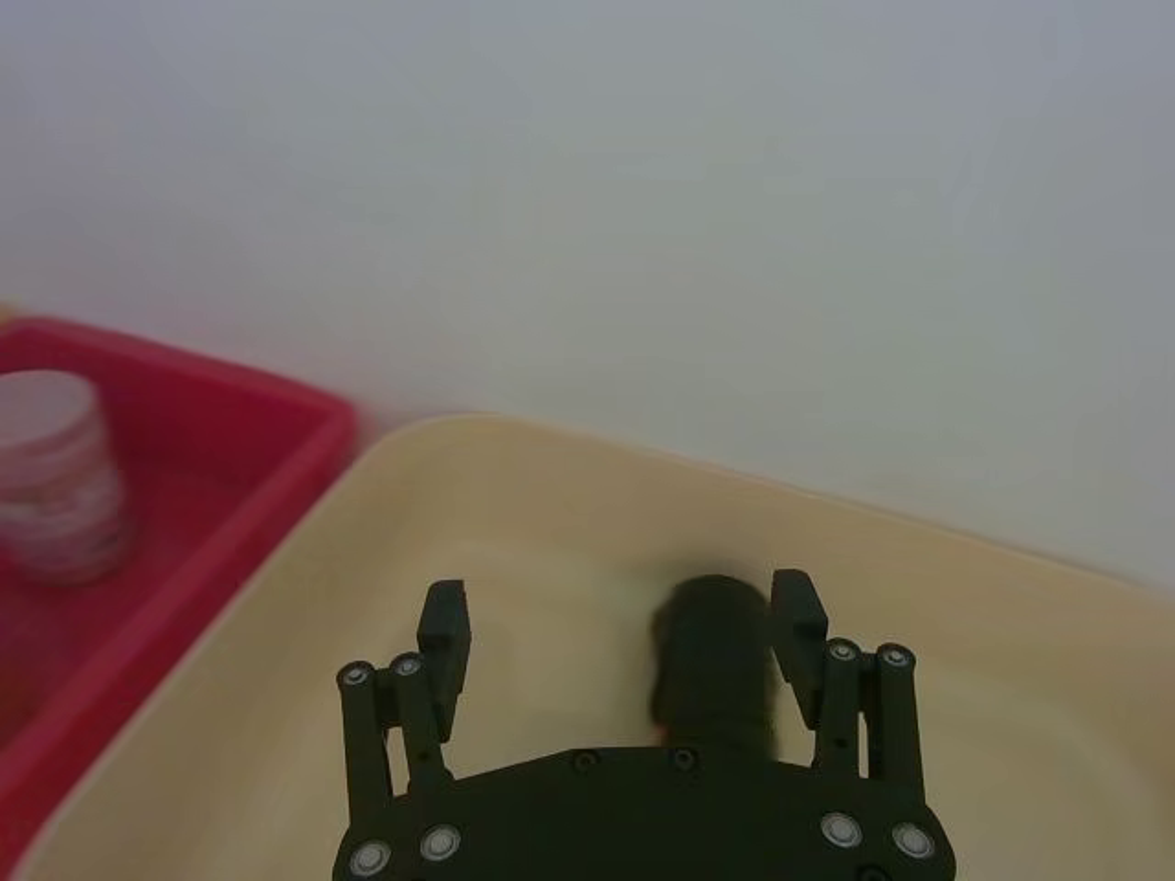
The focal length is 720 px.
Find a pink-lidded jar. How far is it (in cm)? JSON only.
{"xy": [63, 494], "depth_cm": 27.7}
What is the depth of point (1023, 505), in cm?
29.1
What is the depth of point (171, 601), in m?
0.228
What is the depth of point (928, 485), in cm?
29.6
